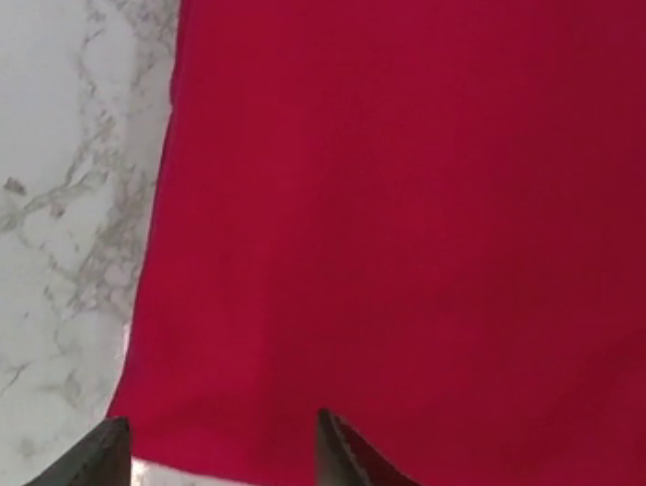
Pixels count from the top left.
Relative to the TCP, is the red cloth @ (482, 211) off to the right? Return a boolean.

True

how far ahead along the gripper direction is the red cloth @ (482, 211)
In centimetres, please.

~10.9 centimetres.

